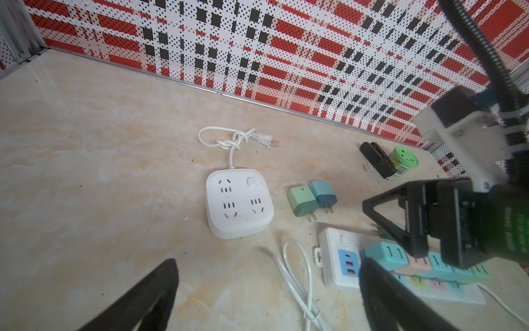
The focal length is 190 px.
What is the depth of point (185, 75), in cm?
49.5
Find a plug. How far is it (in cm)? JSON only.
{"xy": [322, 191], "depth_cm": 35.6}
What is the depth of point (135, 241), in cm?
23.3
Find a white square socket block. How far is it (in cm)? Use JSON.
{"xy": [239, 207], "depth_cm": 27.4}
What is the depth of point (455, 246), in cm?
14.9
